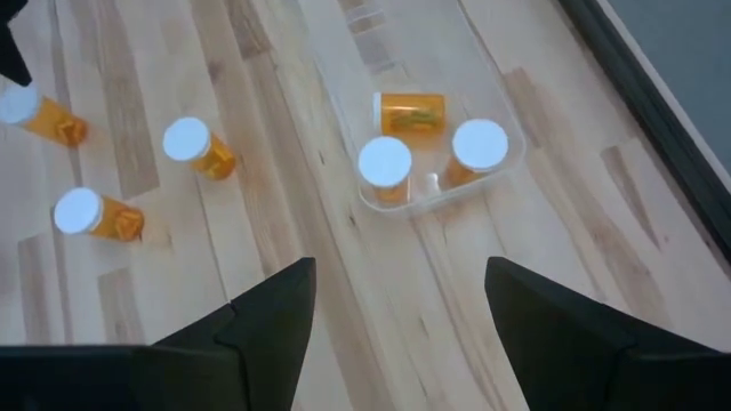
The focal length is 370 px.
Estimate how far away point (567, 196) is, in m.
0.36
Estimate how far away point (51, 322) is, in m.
0.39
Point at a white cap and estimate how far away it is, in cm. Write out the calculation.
Location: (384, 159)
Edges: (359, 162), (411, 162)
Size in pixels = 411 - 359 = 52 px
Physical size: about 4.4 cm
Depth = focal length * physical size / size in pixels = 370 * 4.4 / 52 = 31.3 cm
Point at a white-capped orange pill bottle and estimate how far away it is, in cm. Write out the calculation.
Location: (481, 137)
Edges: (452, 149), (502, 160)
Size in pixels = sqrt((502 - 452)^2 + (160 - 149)^2) = 51 px
Physical size: about 4.1 cm
Depth = focal length * physical size / size in pixels = 370 * 4.1 / 51 = 29.7 cm
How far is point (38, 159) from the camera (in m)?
0.44
